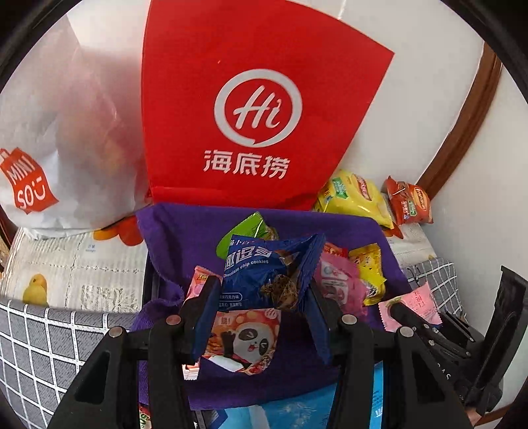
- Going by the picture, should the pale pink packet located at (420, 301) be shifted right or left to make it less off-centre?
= left
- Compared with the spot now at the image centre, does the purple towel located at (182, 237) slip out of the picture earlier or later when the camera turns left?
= later
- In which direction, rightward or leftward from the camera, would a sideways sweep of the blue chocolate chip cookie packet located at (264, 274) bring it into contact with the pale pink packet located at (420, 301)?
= rightward
